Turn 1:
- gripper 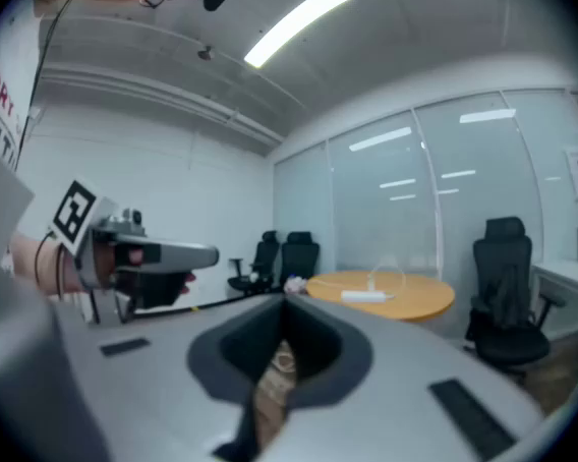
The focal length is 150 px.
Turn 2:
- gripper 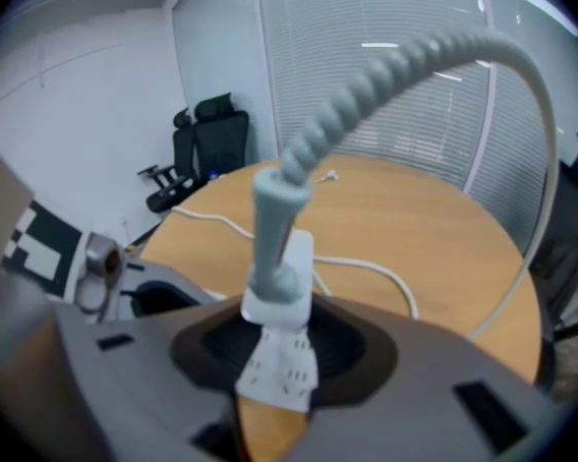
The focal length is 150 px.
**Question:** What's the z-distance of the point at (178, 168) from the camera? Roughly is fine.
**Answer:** 1.3 m

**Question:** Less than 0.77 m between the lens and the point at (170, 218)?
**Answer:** yep

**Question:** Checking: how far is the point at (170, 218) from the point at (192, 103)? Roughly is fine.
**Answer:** 1.5 m

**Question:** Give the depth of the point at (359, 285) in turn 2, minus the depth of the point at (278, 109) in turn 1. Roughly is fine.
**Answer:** -2.1 m

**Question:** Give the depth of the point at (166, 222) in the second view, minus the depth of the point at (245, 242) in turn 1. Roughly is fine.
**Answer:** -2.0 m

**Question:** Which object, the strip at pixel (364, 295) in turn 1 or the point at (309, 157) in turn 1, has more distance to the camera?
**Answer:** the point at (309, 157) in turn 1

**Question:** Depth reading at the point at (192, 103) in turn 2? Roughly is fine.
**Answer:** 1.0 m

